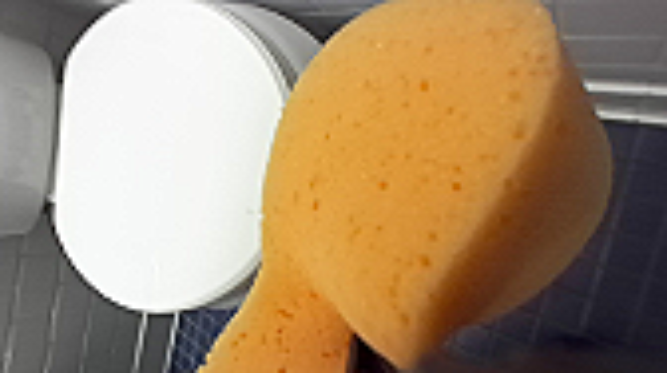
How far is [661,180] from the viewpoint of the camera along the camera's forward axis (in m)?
0.474

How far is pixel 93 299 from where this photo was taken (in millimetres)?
912

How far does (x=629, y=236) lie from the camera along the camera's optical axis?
1.604 ft

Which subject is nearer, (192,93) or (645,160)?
(192,93)

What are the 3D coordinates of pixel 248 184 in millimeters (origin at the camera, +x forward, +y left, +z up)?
(281, 61, 4)

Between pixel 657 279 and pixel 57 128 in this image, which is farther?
pixel 57 128

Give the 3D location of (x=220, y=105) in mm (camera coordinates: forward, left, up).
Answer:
(310, 93, 76)

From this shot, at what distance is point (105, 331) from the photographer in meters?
0.955

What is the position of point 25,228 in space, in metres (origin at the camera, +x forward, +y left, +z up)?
(0.625, 0.542, -0.070)

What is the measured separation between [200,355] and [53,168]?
0.676 m

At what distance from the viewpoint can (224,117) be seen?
30.7cm

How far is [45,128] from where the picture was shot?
1.915 ft

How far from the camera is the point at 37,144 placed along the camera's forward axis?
0.580 metres

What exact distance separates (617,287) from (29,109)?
94.5 cm

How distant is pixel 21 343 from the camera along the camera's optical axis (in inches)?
31.58

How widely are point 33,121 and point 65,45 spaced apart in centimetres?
25.0

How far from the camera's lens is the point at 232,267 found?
278 millimetres

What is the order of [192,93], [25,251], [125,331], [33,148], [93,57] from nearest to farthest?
[192,93] → [93,57] → [33,148] → [25,251] → [125,331]

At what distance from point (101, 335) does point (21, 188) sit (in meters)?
0.557

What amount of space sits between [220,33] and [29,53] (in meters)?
0.491

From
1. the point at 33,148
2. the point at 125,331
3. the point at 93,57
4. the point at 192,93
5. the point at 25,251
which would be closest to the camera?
the point at 192,93

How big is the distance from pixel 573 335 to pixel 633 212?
19.8 centimetres

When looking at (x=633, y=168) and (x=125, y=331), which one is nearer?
(x=633, y=168)
